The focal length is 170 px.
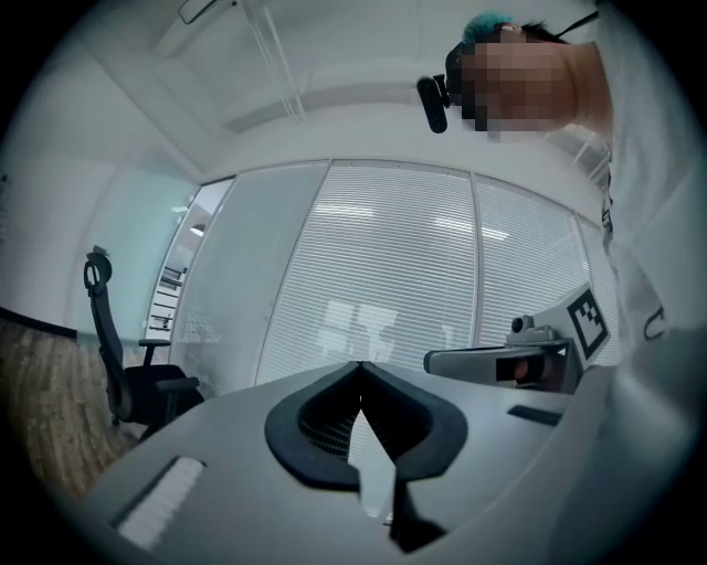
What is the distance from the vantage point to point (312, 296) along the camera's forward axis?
3.016 ft

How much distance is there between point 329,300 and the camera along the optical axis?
0.894 metres

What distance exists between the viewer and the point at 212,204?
1.914 metres

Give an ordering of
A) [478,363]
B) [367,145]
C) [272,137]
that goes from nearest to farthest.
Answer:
1. [478,363]
2. [367,145]
3. [272,137]

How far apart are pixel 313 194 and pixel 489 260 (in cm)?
125.3

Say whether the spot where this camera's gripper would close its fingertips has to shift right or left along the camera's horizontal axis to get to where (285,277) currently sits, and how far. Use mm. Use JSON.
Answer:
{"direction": "left", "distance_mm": 433}

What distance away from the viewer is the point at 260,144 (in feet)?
5.192

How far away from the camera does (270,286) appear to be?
991 millimetres

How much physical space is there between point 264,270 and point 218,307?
0.494 metres

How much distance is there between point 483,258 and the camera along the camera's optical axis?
0.804 metres

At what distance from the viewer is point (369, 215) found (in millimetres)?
1007

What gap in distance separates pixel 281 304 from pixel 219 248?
0.886 m

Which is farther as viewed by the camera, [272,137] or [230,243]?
[272,137]

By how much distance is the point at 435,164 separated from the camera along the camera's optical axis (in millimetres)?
1023

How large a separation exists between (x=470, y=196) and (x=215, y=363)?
2.117m

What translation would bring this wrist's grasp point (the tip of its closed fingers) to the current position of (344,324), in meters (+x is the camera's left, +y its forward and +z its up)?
(0.061, 0.732, -0.174)

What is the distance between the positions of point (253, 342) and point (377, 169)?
4.854 feet

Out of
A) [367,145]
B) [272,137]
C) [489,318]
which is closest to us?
[489,318]

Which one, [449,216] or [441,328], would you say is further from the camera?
[449,216]

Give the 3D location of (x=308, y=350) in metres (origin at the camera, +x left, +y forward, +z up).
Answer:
(0.243, 0.835, -0.370)

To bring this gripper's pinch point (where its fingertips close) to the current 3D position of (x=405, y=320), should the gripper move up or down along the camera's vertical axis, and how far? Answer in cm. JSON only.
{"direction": "down", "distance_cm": 14.3}

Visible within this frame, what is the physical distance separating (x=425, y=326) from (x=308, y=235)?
0.874 meters

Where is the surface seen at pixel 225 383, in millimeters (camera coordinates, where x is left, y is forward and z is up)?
(875, 865, -701)

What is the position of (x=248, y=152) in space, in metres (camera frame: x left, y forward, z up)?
(1.336, 1.580, 1.617)

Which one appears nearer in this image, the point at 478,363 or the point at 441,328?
the point at 478,363

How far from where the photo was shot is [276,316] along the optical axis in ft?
3.037

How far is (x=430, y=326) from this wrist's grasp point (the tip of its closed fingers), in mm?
768
